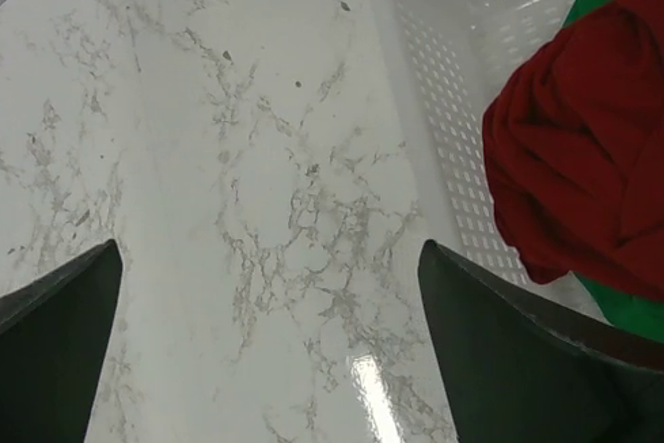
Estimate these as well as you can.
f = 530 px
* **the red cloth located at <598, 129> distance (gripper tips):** 21.7 centimeters
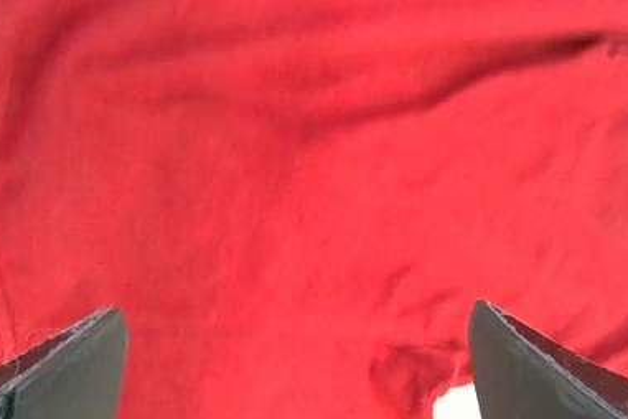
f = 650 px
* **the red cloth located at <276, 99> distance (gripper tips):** 15.7 centimeters
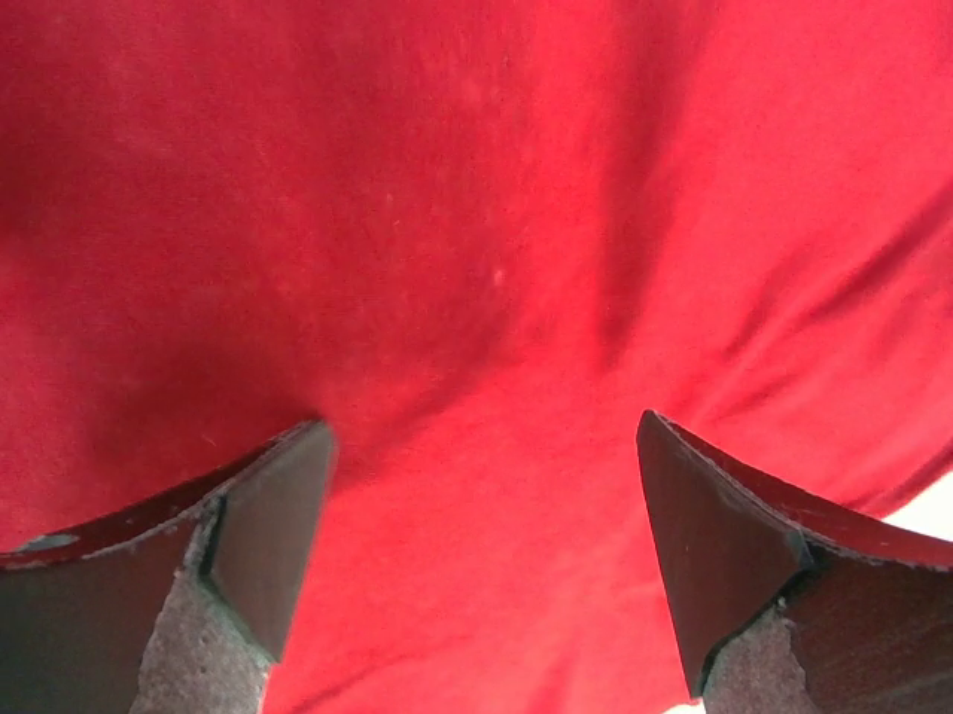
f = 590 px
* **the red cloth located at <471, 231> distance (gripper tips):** 5.0 centimeters
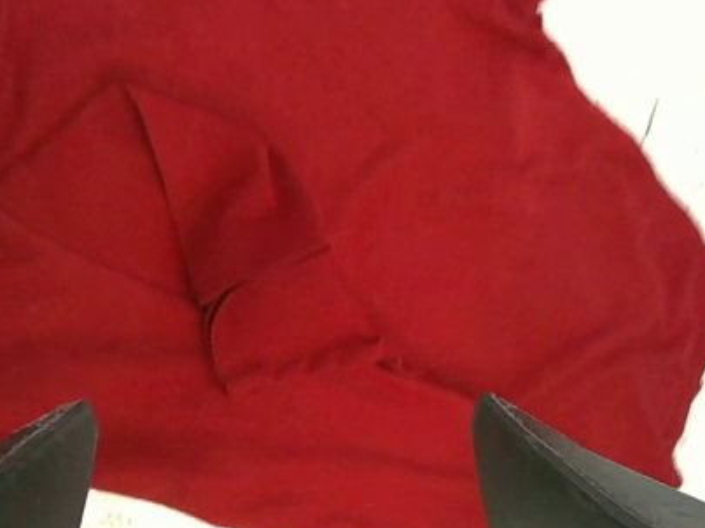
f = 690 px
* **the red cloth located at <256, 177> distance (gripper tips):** 19.0 centimeters
